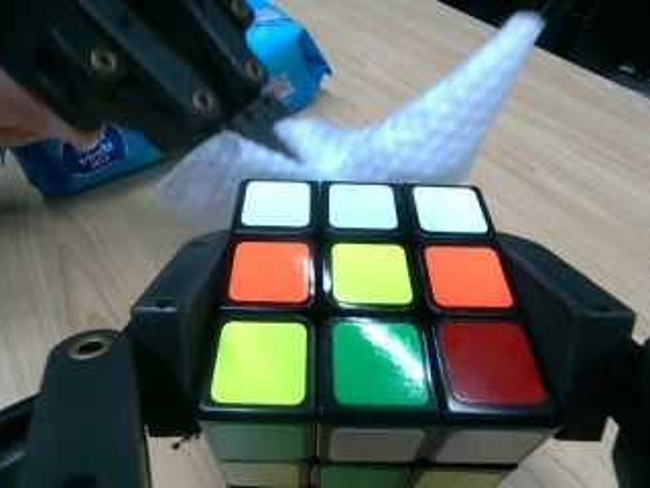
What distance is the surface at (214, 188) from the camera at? roughly 11.8cm
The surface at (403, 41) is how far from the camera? roughly 44.2cm
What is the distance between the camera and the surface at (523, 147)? roughly 32.6cm
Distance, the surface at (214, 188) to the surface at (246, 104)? roughly 2.5cm
